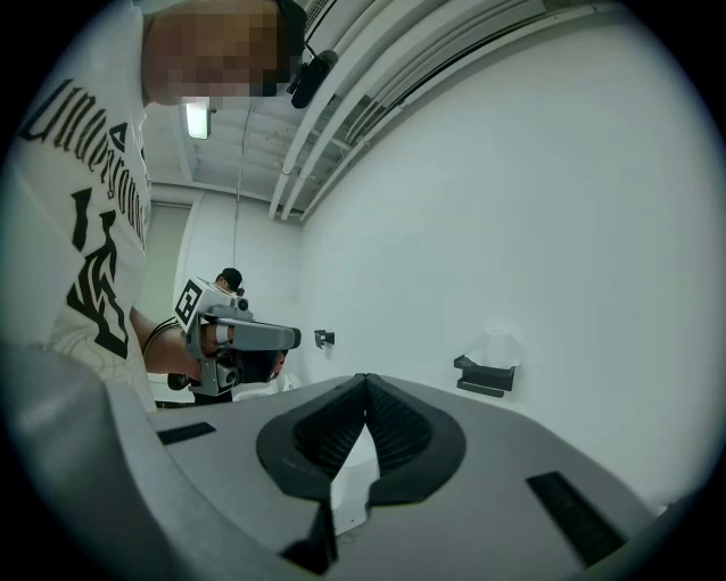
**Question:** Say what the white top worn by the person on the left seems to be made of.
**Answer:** Fabric

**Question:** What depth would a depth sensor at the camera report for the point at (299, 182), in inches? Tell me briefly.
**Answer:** Approximately 59.9 in.

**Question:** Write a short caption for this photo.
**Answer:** A fisheye view from a gripper shows a person in a printed white shirt holding a gripper device in a white room.

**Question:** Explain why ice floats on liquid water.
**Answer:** Ice floats because it is less dense than liquid water.

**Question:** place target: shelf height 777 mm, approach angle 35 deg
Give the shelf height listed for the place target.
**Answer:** 777 mm

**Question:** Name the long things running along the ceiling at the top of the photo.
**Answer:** White pipes

